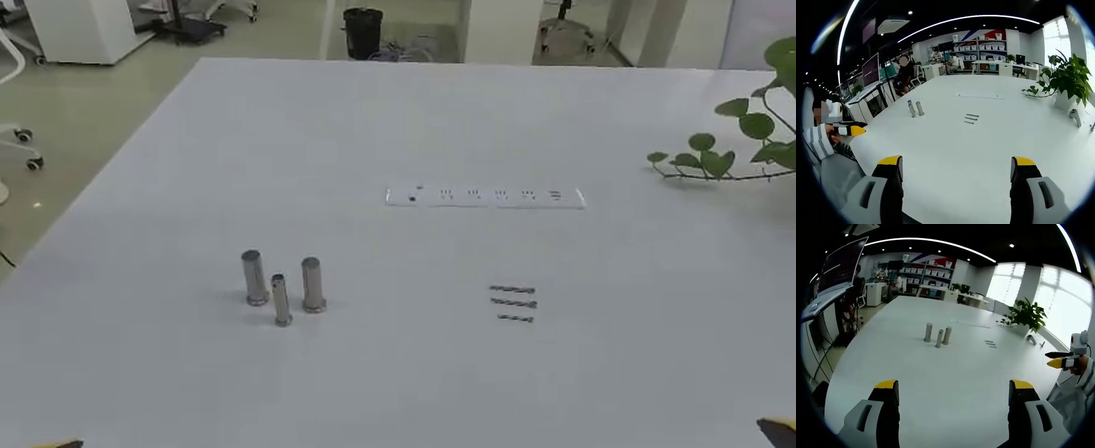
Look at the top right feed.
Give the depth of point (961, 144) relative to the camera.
I'd say 276 millimetres.

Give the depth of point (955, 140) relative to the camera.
I'd say 294 millimetres.

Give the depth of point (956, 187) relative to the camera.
I'd say 173 millimetres.

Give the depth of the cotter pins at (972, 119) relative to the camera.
I'd say 369 millimetres.

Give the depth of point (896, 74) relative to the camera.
I'd say 1603 millimetres.

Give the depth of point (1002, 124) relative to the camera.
I'd say 319 millimetres.

